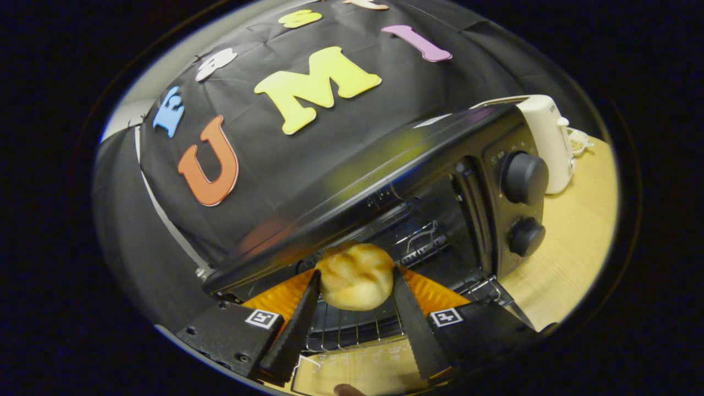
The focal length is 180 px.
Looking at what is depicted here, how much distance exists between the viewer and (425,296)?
3.71 inches

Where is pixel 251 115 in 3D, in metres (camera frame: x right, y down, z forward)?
(-0.341, -0.336, 0.438)

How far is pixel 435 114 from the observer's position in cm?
41.9

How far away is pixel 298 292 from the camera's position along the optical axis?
0.104 m

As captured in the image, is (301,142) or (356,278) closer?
(356,278)

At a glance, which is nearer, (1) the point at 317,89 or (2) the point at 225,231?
(1) the point at 317,89

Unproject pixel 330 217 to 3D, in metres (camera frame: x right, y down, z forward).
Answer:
(-0.011, 0.006, 0.079)

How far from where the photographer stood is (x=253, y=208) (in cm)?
49.0

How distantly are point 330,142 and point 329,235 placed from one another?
42.5 cm

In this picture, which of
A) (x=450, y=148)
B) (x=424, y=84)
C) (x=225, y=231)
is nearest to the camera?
(x=450, y=148)

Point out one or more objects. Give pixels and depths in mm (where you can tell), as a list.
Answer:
- wire rack (352, 326)
- small white cup (578, 142)
- pale golden bread roll (356, 276): 124 mm
- white appliance (550, 141)
- light wooden tabletop (572, 242)
- black toaster oven (384, 175): 79 mm

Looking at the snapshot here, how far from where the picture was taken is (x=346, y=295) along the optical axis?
115 millimetres

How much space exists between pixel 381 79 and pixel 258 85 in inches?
16.55

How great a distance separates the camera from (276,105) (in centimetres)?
43.5

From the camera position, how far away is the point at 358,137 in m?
0.441

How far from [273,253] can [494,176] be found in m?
0.128

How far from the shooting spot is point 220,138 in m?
0.447

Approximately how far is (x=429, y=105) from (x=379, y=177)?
1.646 ft
